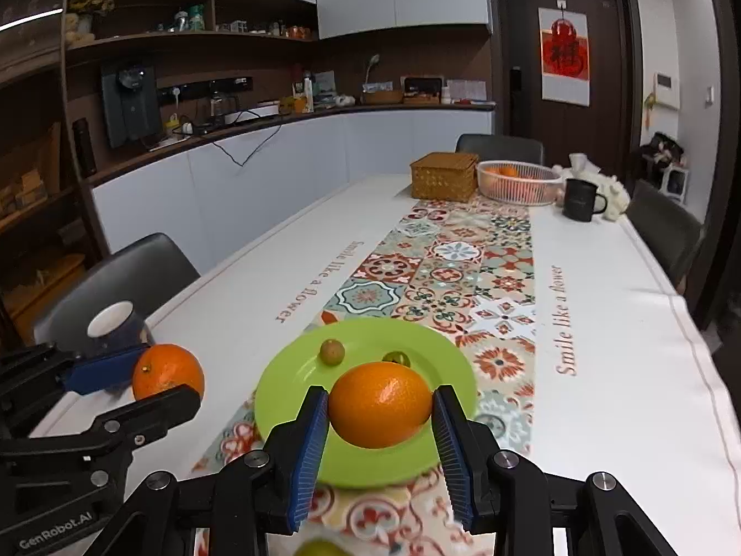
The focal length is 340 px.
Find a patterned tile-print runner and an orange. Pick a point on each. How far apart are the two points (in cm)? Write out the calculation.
Patterned tile-print runner: pixel (453, 268), depth ≈ 55.0 cm
Orange: pixel (379, 402), depth ≈ 10.4 cm
Difference in the image plane ≈ 14.9 cm
Depth difference = 55.0 - 10.4 = 44.6 cm
Distance = √(difference in the image plane² + depth difference²) = √(14.9² + 44.6²) = 47.0 cm
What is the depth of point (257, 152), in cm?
127.2
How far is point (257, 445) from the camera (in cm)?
29.0
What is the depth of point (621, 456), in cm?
23.7
